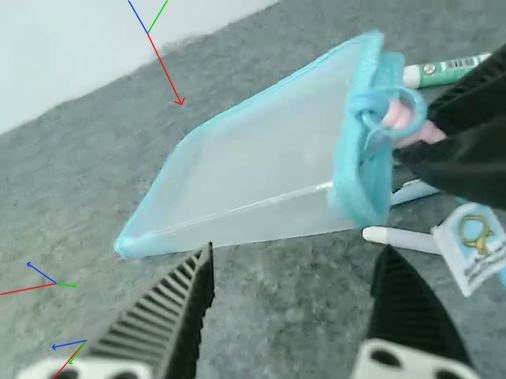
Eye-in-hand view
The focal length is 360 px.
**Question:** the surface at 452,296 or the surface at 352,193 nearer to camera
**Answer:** The surface at 352,193, by the look of it.

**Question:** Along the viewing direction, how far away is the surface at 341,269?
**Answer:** The surface at 341,269 sits about 9.2 inches away.

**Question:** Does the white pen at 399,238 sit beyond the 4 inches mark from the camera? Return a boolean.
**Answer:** true

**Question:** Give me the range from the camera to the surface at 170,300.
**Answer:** It's roughly 3.8 inches from the lens.

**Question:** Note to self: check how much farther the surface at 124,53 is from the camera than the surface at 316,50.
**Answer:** Just about 3.2 inches.

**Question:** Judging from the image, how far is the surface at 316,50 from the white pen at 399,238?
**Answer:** Roughly 7.8 inches.

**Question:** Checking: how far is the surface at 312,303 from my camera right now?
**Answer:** Depth: 9.1 inches.

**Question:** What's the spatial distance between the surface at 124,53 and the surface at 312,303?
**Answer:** Straight line: 13.9 inches.

